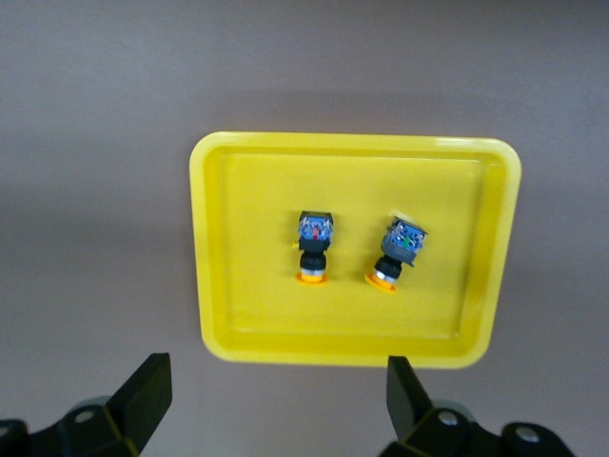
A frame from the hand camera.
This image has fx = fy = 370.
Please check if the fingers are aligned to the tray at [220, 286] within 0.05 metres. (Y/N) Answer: N
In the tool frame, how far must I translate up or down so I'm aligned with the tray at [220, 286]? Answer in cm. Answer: 3.7 centimetres down
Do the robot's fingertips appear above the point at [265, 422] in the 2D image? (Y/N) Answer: Y
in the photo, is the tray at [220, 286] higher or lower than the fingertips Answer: higher
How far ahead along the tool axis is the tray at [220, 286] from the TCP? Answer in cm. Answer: 26.7 centimetres
